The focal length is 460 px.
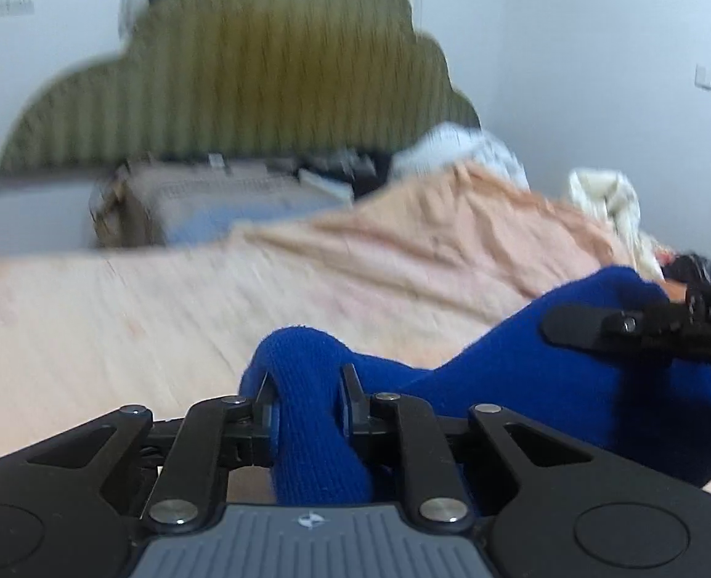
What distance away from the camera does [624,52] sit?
5.346ft

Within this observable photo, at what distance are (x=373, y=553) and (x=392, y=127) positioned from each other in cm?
191.6

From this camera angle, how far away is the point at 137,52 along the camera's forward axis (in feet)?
3.61

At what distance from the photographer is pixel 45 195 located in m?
1.13

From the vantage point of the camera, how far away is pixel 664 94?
155.3 centimetres

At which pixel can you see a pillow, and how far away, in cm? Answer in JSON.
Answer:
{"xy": [217, 207], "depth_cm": 95.9}

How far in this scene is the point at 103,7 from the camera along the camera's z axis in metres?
1.01

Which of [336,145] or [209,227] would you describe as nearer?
[209,227]

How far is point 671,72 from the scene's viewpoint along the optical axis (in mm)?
1499

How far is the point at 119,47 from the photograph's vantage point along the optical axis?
1.10 metres

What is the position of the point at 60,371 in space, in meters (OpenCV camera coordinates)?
(-0.275, 0.082, 0.368)

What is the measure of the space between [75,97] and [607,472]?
4.588 ft

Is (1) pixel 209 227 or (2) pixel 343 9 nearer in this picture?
(1) pixel 209 227

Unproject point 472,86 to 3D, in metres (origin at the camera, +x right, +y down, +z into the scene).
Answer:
(0.601, -0.990, 2.095)

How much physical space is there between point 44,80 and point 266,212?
2.598ft

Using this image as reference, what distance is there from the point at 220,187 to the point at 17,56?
2.398ft

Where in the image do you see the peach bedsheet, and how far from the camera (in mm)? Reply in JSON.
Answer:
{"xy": [38, 336], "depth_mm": 404}

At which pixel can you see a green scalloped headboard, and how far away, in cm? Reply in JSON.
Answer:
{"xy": [254, 84], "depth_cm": 138.1}

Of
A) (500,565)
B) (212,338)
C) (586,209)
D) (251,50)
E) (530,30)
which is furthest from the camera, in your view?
(530,30)

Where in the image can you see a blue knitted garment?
(500, 379)

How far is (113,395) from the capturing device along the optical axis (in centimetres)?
36.0
